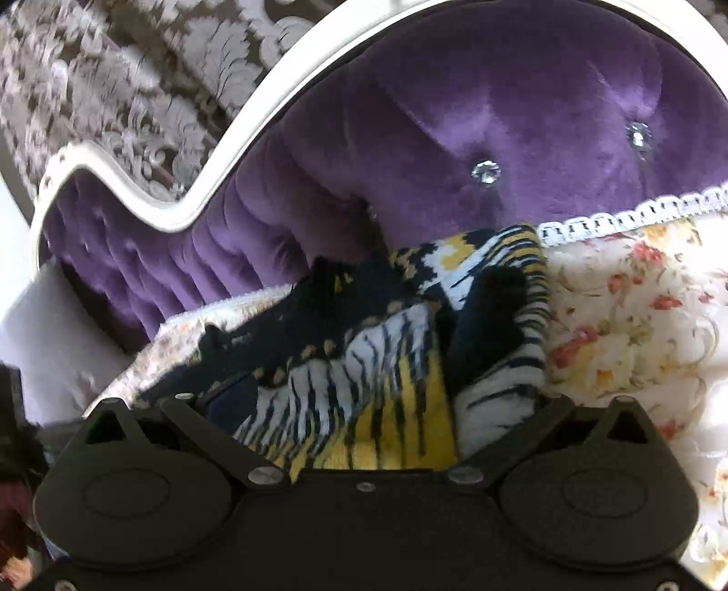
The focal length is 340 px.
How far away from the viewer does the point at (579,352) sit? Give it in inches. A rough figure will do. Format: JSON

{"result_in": 5}

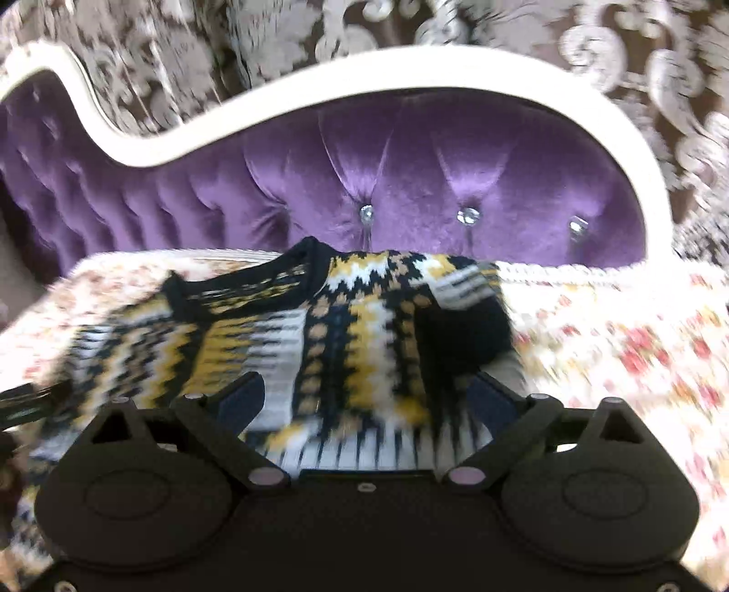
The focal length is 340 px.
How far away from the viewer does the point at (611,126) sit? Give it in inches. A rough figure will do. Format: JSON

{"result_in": 8}

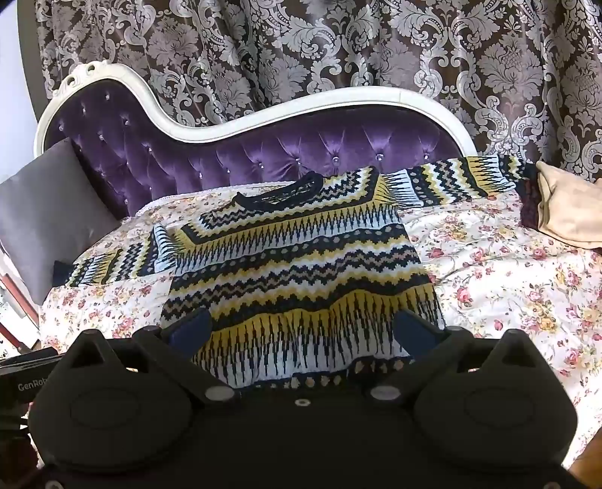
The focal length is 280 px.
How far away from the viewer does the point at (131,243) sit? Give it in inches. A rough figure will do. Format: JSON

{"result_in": 22}

